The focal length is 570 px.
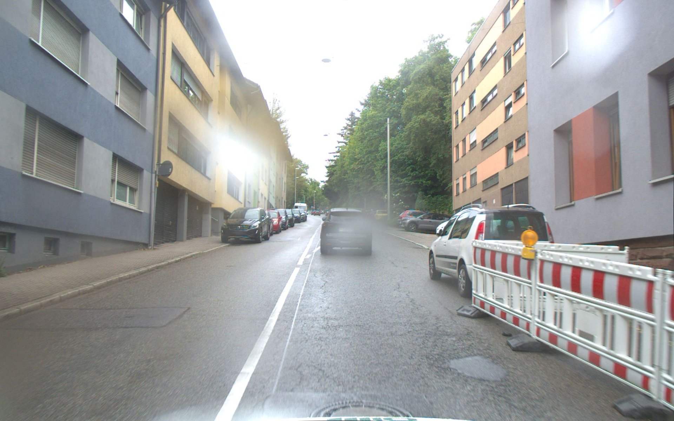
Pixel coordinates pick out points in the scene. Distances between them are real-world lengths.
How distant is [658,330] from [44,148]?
13.1 metres

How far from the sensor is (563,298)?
5.95 m

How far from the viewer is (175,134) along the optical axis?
24646 mm

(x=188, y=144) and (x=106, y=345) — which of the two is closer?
(x=106, y=345)

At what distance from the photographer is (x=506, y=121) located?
33997 mm

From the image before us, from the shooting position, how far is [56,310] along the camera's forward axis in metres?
8.74

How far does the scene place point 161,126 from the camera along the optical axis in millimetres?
21434

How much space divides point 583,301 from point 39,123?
12.2 meters

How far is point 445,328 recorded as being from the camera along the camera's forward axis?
7642 millimetres

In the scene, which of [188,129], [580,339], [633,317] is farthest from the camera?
[188,129]

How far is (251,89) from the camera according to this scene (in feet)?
148

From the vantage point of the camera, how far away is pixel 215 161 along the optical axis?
31.5m

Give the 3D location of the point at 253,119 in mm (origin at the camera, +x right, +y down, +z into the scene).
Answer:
(-7493, -7017, 47619)

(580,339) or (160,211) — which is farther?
(160,211)

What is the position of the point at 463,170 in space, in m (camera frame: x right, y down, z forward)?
(9.49, -2.74, 44.46)

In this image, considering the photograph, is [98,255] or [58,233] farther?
[98,255]

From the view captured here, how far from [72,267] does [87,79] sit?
4.96 metres

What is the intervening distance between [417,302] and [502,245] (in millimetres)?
1942

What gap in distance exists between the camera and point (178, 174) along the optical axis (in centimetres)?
2422

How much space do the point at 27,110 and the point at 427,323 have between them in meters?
9.73

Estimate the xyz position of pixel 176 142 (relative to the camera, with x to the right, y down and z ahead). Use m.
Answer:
(-7.22, -2.67, 24.70)

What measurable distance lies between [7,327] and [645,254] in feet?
33.3

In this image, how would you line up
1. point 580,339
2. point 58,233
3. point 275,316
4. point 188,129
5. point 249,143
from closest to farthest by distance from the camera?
point 580,339
point 275,316
point 58,233
point 188,129
point 249,143
